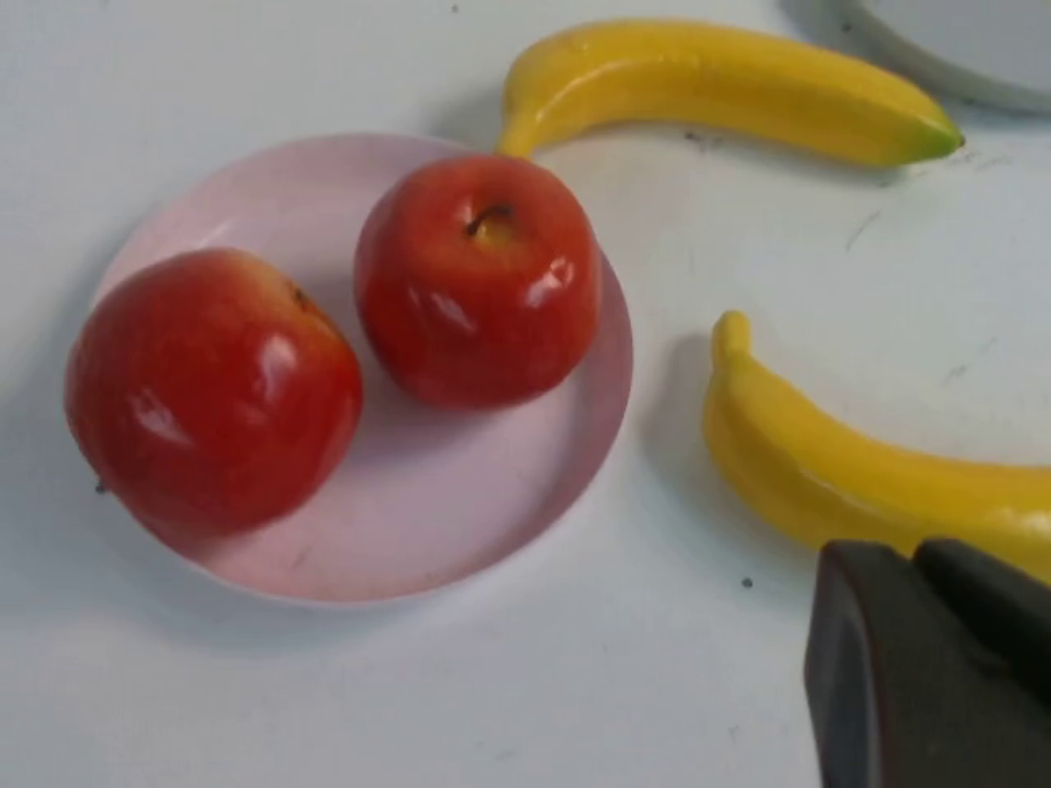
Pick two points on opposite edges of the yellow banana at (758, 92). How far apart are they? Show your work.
Real size ~ 16.5 cm
Endpoints: (505, 84), (930, 98)
Apparent size = sqrt((930 - 505)**2 + (98 - 84)**2) = 425 px
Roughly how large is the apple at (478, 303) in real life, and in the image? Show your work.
Real size ~ 7.7 cm
Endpoints: (478, 155), (478, 407)
Apparent size = 407 - 155 = 252 px
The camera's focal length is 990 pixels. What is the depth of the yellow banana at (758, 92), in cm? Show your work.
Distance from the camera = focal length * real size / apparent size = 990 * 16.5 / 425 = 38.4 cm
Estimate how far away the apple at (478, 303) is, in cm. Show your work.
Distance from the camera = focal length * real size / apparent size = 990 * 7.7 / 252 = 30.2 cm
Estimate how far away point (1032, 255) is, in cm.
37.6
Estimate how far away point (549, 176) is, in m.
0.30
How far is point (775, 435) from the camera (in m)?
0.31
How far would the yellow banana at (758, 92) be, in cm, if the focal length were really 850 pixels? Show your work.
Distance from the camera = focal length * real size / apparent size = 850 * 16.5 / 425 = 33.0 cm
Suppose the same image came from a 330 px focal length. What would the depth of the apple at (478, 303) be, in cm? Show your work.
Distance from the camera = focal length * real size / apparent size = 330 * 7.7 / 252 = 10.1 cm
